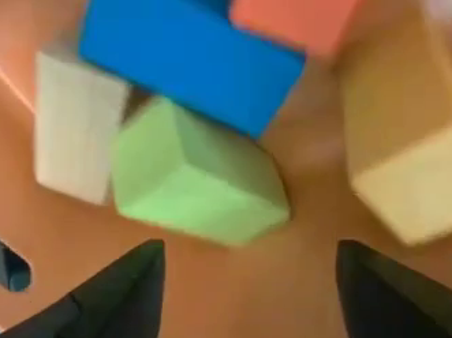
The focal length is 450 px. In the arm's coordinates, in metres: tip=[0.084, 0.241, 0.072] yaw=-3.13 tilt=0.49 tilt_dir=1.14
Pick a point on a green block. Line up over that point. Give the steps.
Green block: pixel (195, 176)
Where the gripper would land: (283, 88)
Gap right in the picture ≈ -0.021 m
Gap up in the picture ≈ -0.004 m
Picture right, in the arm's axes = (cos(yaw), sin(yaw)) = (cos(-3.13), sin(-3.13)) = (-1.000, -0.012)
Picture up, in the arm's axes = (-sin(yaw), cos(yaw)) = (0.012, -1.000)
Move = gap right × picture right + gap up × picture up = -0.021 × (-1.000, -0.012) + (-0.004) × (0.012, -1.000) = (0.021, 0.004) m
New position = tip + move = (0.084, 0.241) + (0.021, 0.004) = (0.105, 0.245) m
Distance to move = √(0.021² + 0.004²) = 0.021 m
Lined up to begin with (within 0.02 m)? 0.021 ≥ 0.02, so no
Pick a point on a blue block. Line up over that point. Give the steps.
Blue block: pixel (161, 38)
Where the gripper would land: (283, 88)
Gap right in the picture ≈ -0.035 m
Gap up in the picture ≈ 0.031 m
Picture right, in the arm's axes = (cos(yaw), sin(yaw)) = (cos(-3.13), sin(-3.13)) = (-1.000, -0.012)
Picture up, in the arm's axes = (-sin(yaw), cos(yaw)) = (0.012, -1.000)
Move = gap right × picture right + gap up × picture up = -0.035 × (-1.000, -0.012) + 0.031 × (0.012, -1.000) = (0.035, -0.031) m
New position = tip + move = (0.084, 0.241) + (0.035, -0.031) = (0.119, 0.210) m
Distance to move = √(0.035² + (-0.031)²) = 0.047 m
Lined up to begin with (within 0.02 m)? 0.047 ≥ 0.02, so no
